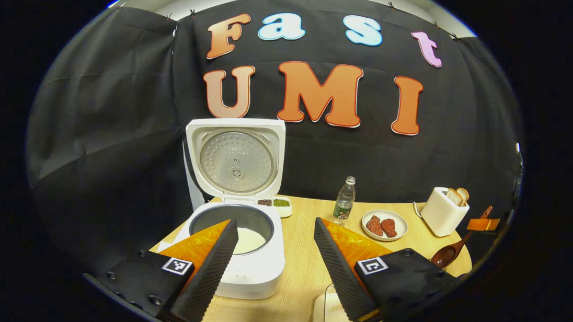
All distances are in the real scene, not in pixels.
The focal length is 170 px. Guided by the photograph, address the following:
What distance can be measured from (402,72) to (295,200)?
2.715 feet

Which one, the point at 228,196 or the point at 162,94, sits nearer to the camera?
the point at 228,196

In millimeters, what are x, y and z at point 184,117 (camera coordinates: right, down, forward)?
(-627, -304, 860)

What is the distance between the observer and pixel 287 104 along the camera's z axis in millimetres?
675

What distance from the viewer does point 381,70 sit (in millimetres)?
511

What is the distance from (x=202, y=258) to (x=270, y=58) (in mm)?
803

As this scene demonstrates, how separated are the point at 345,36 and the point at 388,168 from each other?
67.6 cm

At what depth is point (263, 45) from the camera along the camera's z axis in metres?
0.602

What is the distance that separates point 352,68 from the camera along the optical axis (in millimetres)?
537

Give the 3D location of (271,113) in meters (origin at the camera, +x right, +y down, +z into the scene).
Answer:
(-0.065, -0.240, 0.717)

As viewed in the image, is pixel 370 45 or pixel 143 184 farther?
pixel 143 184

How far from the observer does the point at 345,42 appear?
0.501 m

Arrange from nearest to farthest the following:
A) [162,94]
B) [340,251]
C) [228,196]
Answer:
[340,251], [228,196], [162,94]

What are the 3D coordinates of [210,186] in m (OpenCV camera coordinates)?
(-0.214, 0.083, 0.433)

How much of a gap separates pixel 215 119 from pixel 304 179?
54.3 centimetres

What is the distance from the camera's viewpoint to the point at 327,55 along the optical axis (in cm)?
54.6

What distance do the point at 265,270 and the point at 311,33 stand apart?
90.3 centimetres

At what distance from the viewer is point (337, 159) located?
70.3 centimetres

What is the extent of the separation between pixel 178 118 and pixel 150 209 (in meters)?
0.653

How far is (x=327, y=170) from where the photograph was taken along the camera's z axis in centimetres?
73.7

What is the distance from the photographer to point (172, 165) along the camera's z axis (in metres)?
0.845

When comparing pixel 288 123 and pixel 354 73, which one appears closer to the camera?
pixel 354 73

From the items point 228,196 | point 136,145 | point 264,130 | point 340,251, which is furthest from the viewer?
point 136,145
